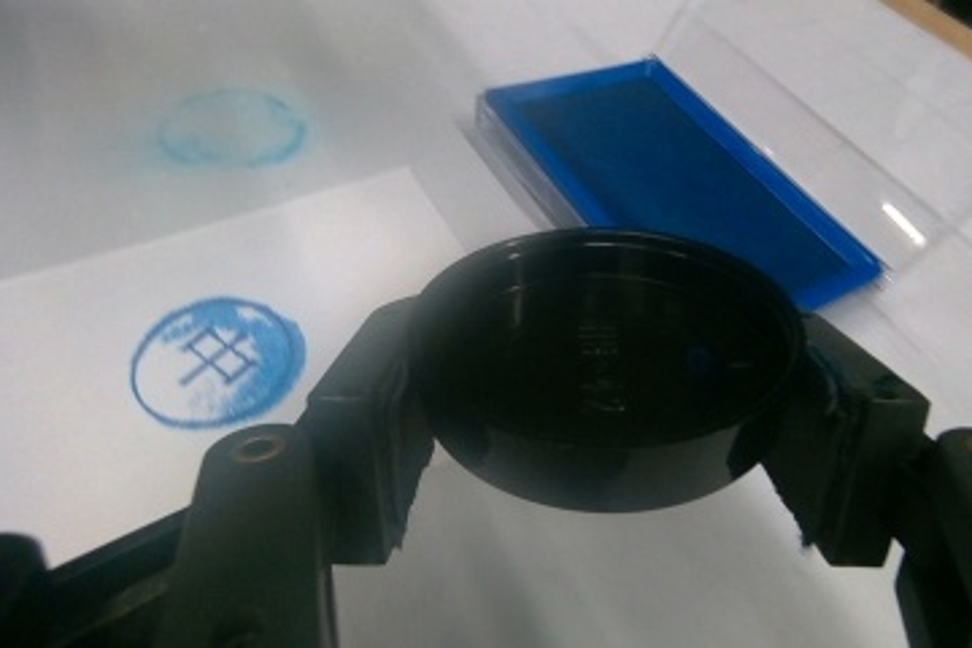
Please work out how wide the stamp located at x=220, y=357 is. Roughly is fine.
0.04 metres.
